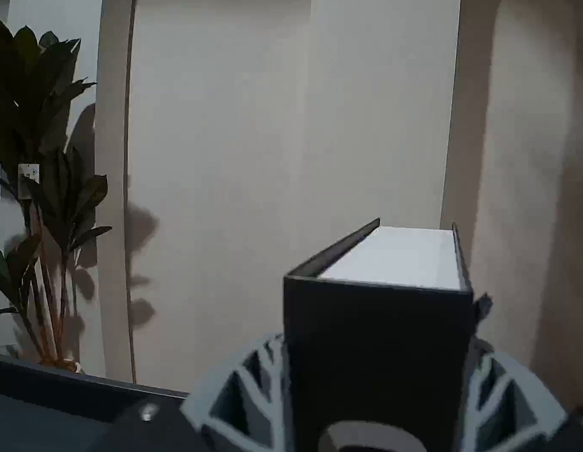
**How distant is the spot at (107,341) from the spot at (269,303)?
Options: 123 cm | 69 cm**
69 cm

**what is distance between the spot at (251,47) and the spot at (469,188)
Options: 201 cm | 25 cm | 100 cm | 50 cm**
100 cm

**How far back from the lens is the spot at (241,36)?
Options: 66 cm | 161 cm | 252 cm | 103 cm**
161 cm

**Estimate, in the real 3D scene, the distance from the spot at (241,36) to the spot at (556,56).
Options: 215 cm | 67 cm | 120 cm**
120 cm

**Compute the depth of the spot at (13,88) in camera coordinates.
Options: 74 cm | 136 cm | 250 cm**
136 cm

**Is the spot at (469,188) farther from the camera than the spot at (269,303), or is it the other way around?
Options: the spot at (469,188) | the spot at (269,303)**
the spot at (269,303)

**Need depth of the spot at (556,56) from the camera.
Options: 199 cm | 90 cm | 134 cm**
134 cm

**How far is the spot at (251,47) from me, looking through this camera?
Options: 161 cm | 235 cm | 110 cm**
161 cm

